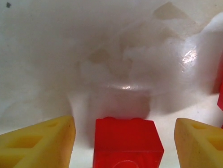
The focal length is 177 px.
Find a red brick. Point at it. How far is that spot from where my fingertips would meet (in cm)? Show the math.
Where the fingertips would meet: at (125, 126), depth ~ 9.4 cm
Red brick: at (127, 146), depth ~ 8.2 cm
Forward = object depth - fingertip depth = 8.2 - 9.4 = -1.2 cm
Right of the fingertips ~ 0.1 cm
Down from the fingertips ~ 0.5 cm
Straight-line distance = sqrt(forward**2 + right**2 + down**2) = sqrt((-1.2)**2 + 0.1**2 + 0.5**2) = 1.3 cm
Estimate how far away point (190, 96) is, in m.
0.099
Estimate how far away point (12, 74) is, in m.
0.083
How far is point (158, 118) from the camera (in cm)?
10.4
